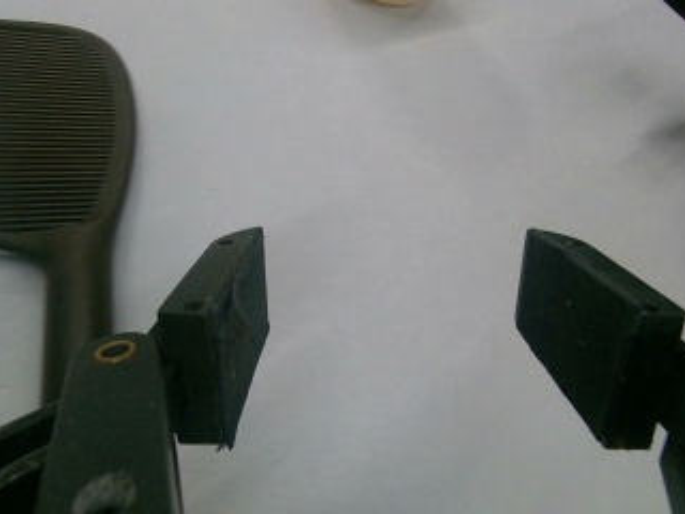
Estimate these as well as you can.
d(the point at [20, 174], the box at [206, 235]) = no box in view
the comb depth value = 6.5 inches
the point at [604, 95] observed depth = 13.7 inches
